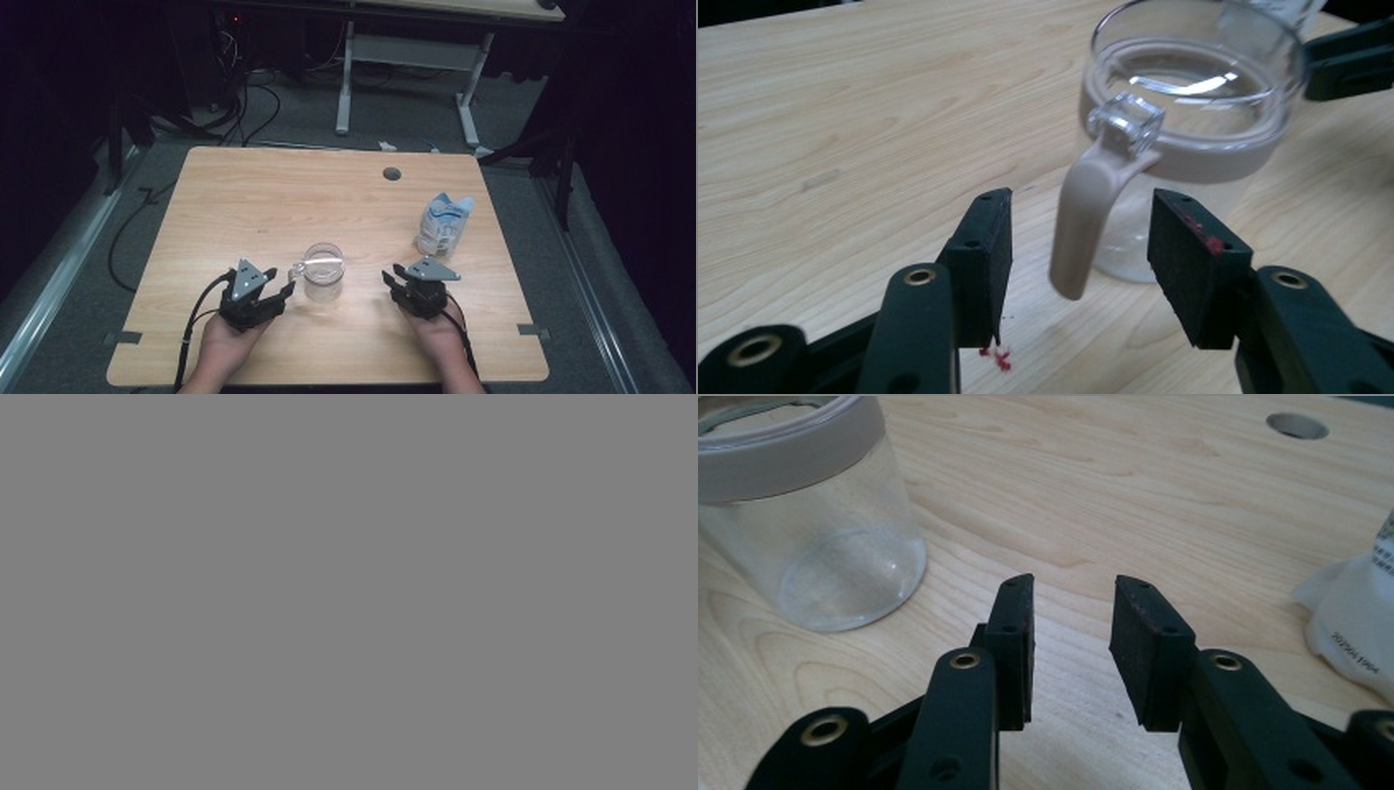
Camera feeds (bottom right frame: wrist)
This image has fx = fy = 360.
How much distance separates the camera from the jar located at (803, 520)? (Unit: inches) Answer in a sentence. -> Along the camera's viewing axis, the jar located at (803, 520) is 5.0 inches out.
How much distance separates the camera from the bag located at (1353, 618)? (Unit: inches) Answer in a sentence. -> Along the camera's viewing axis, the bag located at (1353, 618) is 5.5 inches out.
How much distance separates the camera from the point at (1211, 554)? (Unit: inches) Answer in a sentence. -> Along the camera's viewing axis, the point at (1211, 554) is 8.1 inches out.
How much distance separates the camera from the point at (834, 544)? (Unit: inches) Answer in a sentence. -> Along the camera's viewing axis, the point at (834, 544) is 5.6 inches out.
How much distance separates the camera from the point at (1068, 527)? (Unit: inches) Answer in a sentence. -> Along the camera's viewing axis, the point at (1068, 527) is 8.6 inches out.
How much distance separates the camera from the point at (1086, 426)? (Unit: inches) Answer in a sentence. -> Along the camera's viewing axis, the point at (1086, 426) is 11.9 inches out.
